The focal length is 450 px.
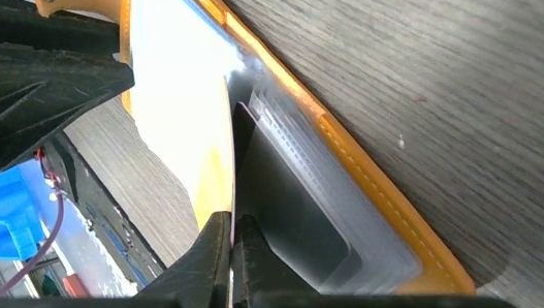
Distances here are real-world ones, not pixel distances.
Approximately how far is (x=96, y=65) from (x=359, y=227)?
12.4 cm

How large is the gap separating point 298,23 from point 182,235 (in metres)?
0.174

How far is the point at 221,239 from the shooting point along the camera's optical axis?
0.370 ft

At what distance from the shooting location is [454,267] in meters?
0.107

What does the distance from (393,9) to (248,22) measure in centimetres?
5.0

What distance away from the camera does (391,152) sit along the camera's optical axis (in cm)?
11.2

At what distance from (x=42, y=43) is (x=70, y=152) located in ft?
0.777

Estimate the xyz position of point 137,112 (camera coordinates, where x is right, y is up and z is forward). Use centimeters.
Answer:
(-6.3, 1.9, 20.6)

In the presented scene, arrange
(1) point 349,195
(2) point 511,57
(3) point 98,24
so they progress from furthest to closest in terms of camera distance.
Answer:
(3) point 98,24, (1) point 349,195, (2) point 511,57

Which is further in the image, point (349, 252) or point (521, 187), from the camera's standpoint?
point (349, 252)

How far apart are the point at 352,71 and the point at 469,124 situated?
3.0cm

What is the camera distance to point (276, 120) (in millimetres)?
129

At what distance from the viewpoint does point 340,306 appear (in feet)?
0.110

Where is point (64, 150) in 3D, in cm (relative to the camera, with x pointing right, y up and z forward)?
(-19.6, 0.3, 40.9)

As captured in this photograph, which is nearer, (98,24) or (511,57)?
(511,57)

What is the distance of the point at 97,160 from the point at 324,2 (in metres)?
0.281

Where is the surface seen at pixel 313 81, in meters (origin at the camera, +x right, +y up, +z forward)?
(0.011, 0.020, 0.122)

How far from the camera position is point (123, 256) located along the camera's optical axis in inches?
15.45

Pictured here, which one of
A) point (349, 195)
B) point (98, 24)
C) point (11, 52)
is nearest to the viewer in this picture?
point (349, 195)

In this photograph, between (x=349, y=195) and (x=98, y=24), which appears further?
(x=98, y=24)

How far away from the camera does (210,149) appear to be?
0.163 metres

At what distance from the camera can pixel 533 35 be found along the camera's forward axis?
0.078 m

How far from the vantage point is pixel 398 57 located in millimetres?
99
